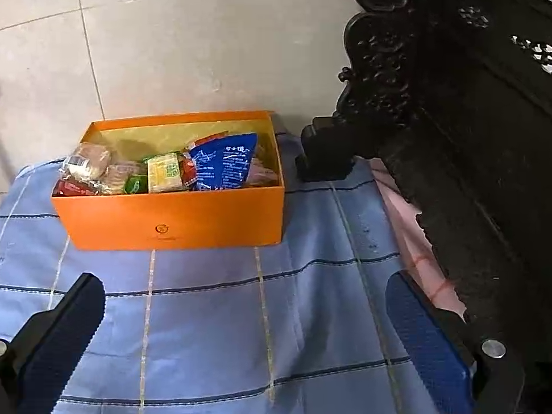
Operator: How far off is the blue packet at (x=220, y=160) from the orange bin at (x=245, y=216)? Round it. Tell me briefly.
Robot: About 3 in apart.
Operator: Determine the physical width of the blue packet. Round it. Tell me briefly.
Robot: It's about 3 in across.
